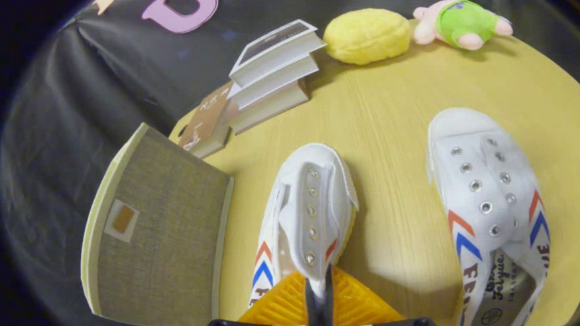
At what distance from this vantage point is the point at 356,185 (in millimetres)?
220

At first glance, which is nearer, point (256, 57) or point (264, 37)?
point (256, 57)

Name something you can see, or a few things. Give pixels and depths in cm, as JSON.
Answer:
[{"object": "storage box", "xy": [157, 236], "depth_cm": 20.1}]

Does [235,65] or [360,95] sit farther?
[235,65]

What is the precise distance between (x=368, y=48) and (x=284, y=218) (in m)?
0.333

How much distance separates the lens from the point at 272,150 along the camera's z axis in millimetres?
336

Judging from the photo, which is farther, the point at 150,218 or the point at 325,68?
the point at 325,68

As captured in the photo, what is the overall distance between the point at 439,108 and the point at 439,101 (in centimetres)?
1.6

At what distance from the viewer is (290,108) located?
0.378m

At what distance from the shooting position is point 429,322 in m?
0.048

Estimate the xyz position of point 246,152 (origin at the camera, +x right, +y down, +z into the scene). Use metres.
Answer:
(-0.077, -0.021, 0.375)

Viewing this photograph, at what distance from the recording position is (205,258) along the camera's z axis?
24.8cm

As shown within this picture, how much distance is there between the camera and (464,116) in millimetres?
143

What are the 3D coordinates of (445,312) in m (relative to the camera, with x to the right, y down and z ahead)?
(0.120, 0.136, 0.098)

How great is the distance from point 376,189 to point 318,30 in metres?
0.685

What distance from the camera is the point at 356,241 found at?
0.604 ft

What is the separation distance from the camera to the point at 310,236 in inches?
4.77

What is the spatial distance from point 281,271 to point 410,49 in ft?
1.461
